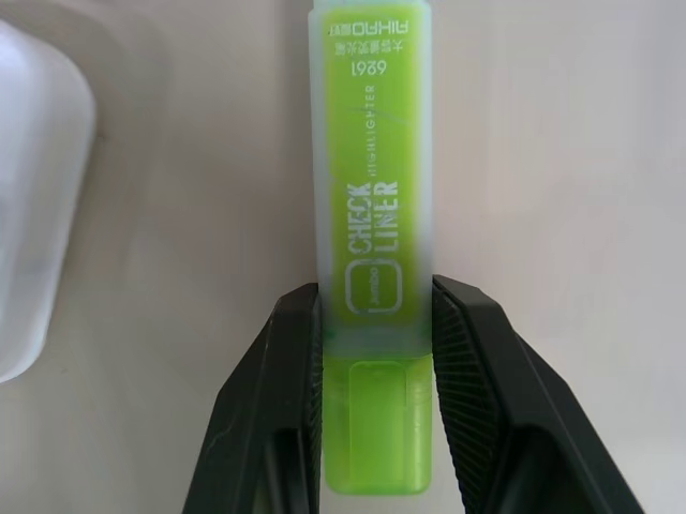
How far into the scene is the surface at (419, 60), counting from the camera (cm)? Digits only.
7.7
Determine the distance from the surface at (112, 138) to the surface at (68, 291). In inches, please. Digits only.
1.6
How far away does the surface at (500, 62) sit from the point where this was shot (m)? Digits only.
0.092
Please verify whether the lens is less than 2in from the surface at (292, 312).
No
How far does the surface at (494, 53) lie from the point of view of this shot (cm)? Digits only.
9.2
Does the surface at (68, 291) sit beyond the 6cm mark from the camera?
Yes
